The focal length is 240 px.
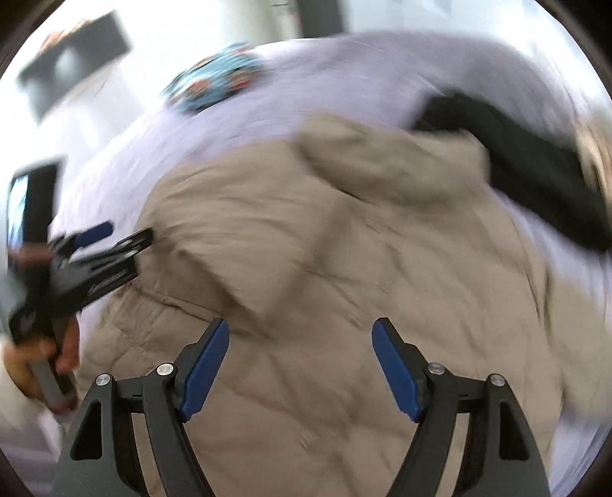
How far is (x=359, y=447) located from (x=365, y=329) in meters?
0.090

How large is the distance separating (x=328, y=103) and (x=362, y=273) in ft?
1.225

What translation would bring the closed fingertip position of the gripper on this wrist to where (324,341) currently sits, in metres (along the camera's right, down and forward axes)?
(0.017, 0.023, 0.039)

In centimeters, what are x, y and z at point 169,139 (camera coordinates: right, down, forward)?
(-29.1, -27.0, 41.1)

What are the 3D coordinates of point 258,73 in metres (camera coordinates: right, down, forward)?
(-0.129, -0.580, 0.545)

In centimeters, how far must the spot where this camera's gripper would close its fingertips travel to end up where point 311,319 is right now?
5.2

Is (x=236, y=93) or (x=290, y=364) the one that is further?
(x=236, y=93)

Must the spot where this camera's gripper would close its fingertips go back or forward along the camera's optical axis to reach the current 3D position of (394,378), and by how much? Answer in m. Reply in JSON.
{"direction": "back", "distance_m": 0.051}

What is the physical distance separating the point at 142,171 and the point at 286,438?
483 millimetres

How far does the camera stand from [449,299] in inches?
6.72

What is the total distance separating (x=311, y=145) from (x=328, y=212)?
8.6cm

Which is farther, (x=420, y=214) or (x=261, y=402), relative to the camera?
(x=420, y=214)

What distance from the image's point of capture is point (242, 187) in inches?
9.91

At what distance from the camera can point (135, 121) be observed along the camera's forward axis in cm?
53.7

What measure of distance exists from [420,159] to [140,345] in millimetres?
339

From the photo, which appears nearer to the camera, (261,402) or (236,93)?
(261,402)

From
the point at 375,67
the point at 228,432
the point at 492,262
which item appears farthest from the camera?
the point at 375,67

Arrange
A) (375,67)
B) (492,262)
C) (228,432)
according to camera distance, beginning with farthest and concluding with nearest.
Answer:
(375,67) > (492,262) > (228,432)

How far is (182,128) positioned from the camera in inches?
17.01

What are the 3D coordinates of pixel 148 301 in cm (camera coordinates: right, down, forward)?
(-15.3, 4.0, 20.0)

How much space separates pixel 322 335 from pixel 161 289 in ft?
0.524

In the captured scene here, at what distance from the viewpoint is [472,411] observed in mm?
55

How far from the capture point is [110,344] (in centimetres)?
17.8

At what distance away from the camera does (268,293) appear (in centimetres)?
19.2

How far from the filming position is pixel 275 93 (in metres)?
0.441

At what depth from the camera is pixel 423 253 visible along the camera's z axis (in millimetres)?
198

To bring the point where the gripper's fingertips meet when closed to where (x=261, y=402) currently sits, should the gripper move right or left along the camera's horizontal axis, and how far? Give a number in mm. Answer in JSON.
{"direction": "left", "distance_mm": 29}
